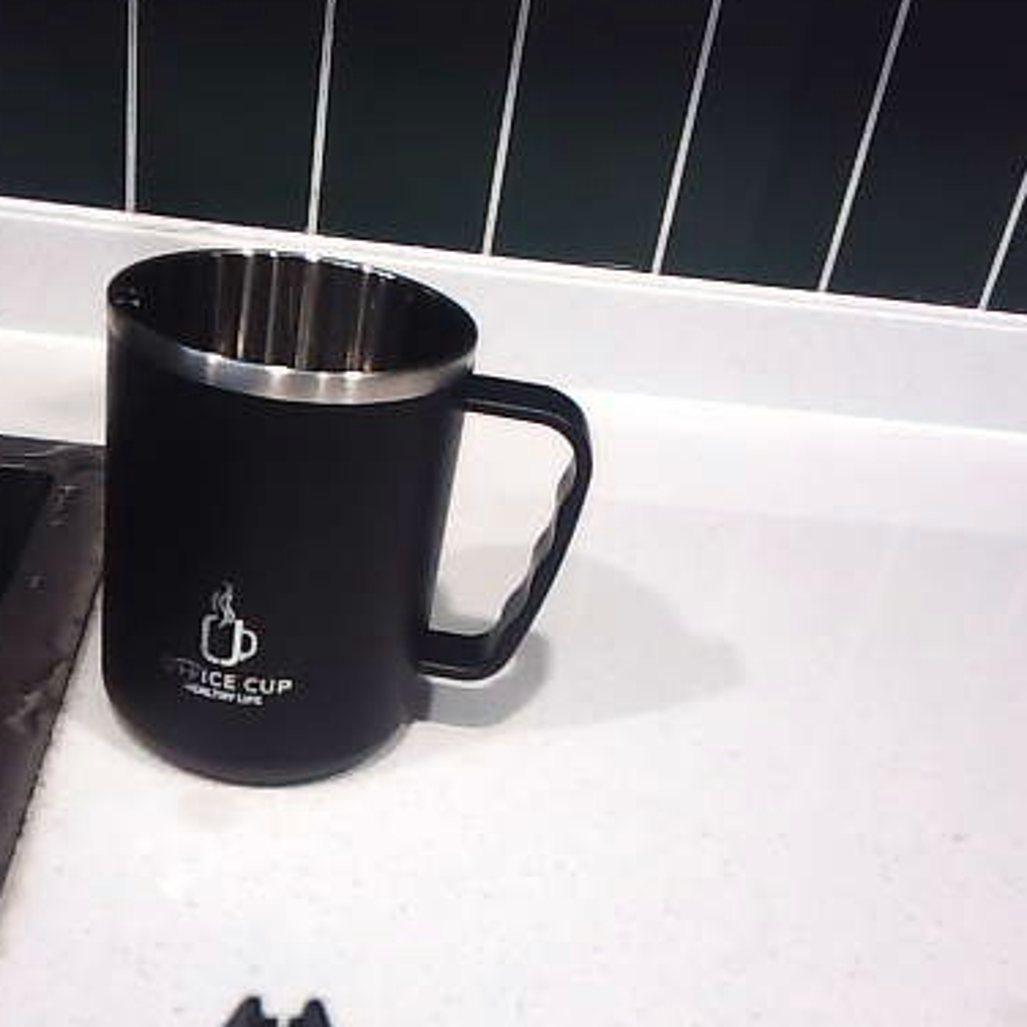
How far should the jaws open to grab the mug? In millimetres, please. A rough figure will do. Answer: 110
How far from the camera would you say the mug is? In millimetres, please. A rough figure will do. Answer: 249
